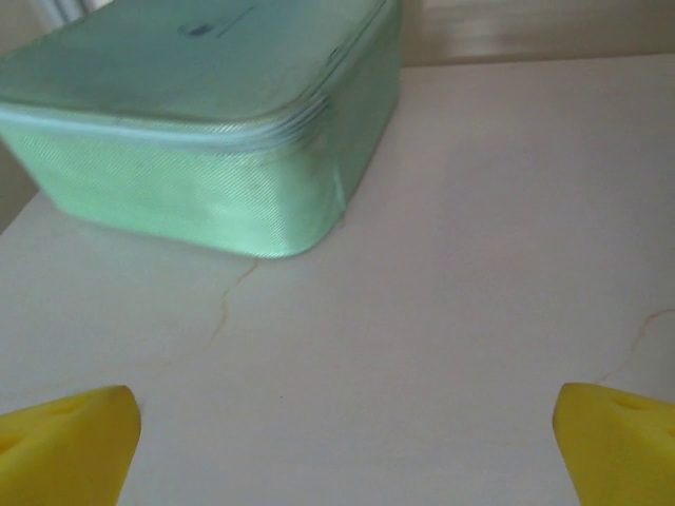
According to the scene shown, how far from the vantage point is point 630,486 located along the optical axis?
0.071 meters

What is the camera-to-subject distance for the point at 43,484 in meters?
0.067

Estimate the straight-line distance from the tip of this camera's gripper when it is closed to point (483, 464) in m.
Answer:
0.105

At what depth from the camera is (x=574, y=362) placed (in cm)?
19.1

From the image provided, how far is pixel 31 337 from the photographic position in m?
0.227

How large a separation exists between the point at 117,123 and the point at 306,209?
0.342 ft

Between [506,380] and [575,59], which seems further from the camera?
[575,59]

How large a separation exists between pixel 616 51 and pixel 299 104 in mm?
399

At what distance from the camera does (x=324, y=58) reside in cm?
23.2

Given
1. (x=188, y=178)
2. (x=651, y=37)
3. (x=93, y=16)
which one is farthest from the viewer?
(x=651, y=37)

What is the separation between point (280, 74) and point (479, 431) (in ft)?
0.652

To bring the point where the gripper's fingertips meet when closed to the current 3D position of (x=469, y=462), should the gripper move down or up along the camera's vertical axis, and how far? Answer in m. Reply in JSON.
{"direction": "down", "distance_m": 0.050}

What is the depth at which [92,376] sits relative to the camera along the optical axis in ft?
0.680

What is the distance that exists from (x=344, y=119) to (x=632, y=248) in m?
0.181

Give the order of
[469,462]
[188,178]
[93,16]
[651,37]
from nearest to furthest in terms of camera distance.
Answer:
[469,462] → [188,178] → [93,16] → [651,37]

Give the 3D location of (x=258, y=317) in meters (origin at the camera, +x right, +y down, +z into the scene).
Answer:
(-0.043, 0.035, 0.224)

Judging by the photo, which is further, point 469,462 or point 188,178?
point 188,178

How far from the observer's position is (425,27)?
1.370ft

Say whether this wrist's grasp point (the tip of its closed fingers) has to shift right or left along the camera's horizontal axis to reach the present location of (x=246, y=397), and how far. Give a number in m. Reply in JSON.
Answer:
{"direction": "left", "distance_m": 0.045}

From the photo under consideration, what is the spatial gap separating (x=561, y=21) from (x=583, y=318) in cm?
34.3

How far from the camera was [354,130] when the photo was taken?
263mm

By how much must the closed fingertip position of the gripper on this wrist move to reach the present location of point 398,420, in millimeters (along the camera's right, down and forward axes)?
(25, 38, 87)

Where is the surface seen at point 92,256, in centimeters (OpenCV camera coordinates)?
(-16.0, 0.3, 26.7)

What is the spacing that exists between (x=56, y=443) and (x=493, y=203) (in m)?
0.257

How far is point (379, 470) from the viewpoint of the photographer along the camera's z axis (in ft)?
0.549

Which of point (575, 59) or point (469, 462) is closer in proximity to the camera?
point (469, 462)

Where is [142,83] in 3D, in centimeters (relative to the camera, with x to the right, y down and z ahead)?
(-10.6, -9.2, 22.3)
